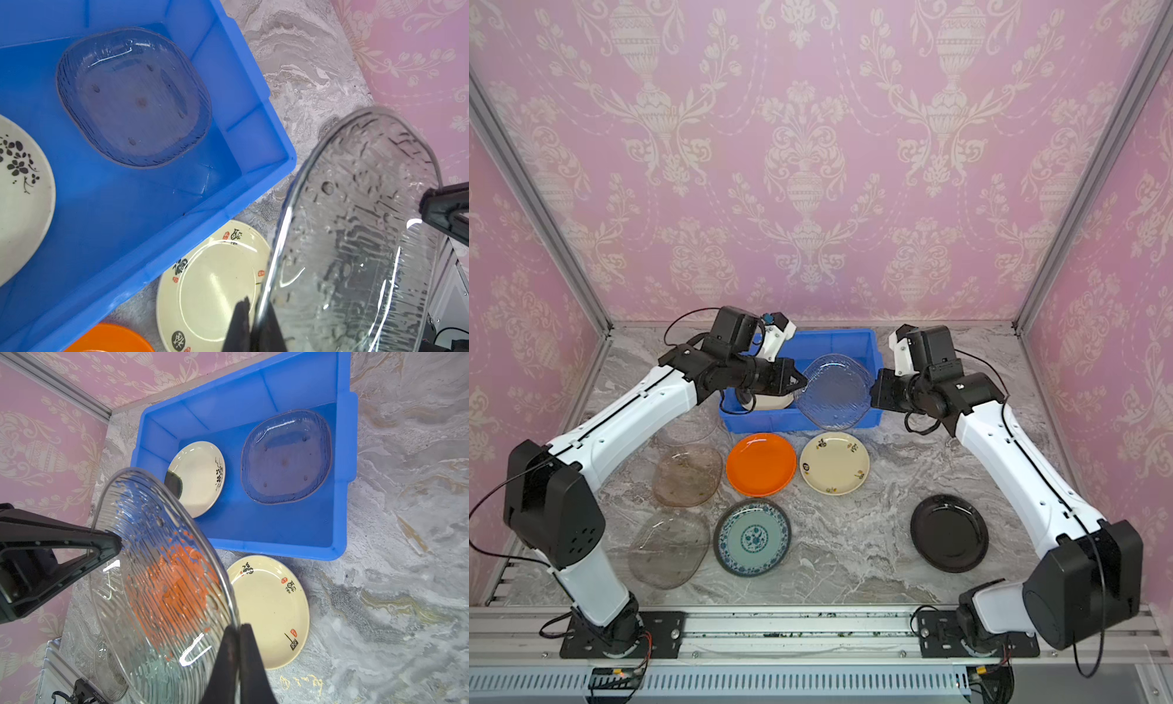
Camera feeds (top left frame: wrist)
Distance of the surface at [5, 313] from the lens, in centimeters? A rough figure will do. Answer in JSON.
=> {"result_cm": 22}
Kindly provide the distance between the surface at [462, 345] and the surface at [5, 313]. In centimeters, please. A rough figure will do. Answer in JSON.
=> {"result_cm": 56}
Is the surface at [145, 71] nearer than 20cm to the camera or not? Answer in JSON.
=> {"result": false}
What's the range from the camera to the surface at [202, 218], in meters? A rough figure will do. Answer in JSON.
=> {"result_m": 0.23}
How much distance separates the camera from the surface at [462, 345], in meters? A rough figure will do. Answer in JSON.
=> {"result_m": 0.37}
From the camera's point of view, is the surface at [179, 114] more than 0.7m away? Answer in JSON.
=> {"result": false}
